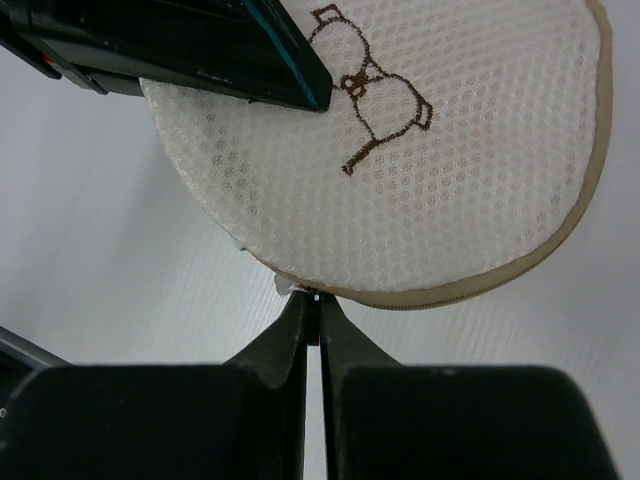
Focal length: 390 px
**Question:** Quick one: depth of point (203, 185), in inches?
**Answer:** About 4.9 in

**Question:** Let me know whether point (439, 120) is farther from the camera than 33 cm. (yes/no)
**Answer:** No

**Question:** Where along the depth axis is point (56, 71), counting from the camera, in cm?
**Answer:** About 13.5 cm

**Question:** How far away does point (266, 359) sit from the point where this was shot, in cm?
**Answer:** About 8.2 cm

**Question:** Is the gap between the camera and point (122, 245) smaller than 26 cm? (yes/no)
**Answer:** No

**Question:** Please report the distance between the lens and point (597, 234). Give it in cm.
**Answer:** About 24.6 cm

